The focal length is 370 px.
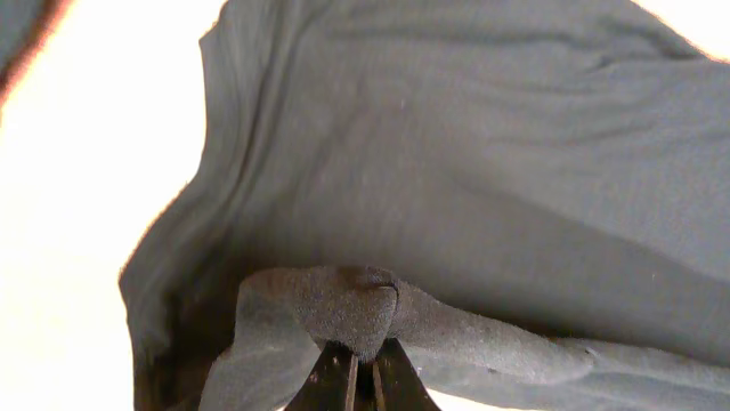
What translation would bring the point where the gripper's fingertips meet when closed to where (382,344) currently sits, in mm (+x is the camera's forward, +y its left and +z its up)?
(-18, -4, 5)

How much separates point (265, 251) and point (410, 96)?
143mm

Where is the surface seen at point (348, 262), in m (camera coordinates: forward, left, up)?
(0.254, 0.012, -0.038)

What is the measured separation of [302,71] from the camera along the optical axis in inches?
9.38

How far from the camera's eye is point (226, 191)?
23.5cm

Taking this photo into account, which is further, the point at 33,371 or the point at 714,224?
the point at 714,224

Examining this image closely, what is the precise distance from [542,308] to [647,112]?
176mm

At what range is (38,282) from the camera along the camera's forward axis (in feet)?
0.71

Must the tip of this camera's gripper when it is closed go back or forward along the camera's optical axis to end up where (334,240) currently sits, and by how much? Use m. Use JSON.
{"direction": "forward", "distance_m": 0.157}

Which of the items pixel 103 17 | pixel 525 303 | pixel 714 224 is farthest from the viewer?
pixel 714 224

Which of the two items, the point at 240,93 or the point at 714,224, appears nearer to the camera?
the point at 240,93

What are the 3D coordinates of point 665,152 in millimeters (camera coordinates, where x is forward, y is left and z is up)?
(297, -243, 44)

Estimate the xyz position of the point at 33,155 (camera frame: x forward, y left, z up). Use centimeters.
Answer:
(21.0, 19.1, 2.9)

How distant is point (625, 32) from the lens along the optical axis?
282 millimetres

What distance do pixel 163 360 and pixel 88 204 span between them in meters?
0.11

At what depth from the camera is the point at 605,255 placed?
0.975ft

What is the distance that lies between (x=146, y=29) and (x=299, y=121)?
0.336 feet

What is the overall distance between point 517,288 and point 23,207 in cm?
32.7

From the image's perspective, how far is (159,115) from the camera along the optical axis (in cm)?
22.2

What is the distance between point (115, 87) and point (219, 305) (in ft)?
0.48

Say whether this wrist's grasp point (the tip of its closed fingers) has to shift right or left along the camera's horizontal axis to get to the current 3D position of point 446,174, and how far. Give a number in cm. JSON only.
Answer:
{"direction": "right", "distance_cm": 5.9}

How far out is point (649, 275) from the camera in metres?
0.31

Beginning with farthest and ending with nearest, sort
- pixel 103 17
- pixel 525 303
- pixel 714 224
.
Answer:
pixel 714 224
pixel 525 303
pixel 103 17

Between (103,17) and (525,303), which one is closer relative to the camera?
(103,17)

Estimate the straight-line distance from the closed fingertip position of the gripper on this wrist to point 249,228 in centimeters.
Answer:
16.5

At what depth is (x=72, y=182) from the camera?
0.708ft

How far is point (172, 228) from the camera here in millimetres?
230
